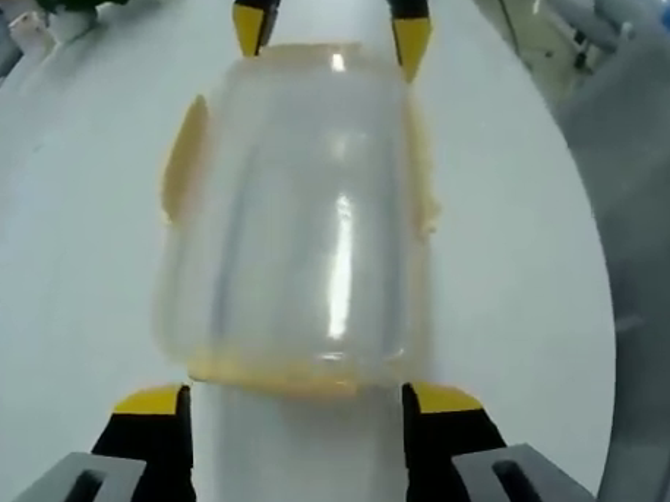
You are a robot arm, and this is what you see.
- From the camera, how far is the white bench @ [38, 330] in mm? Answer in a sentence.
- The distance from the camera to the white bench @ [38, 330] comes out to 168 mm.
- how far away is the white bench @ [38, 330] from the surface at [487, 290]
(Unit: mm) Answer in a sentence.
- The white bench @ [38, 330] lies at a distance from the surface at [487, 290] of about 351 mm.
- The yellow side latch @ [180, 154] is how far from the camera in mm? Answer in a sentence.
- The depth at the yellow side latch @ [180, 154] is 220 mm.
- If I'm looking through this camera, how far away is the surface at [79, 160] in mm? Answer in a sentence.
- The surface at [79, 160] appears at a camera distance of 228 mm.
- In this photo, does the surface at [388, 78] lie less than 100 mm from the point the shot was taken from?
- no
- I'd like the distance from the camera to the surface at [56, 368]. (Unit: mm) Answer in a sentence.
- The camera is separated from the surface at [56, 368] by 158 mm.
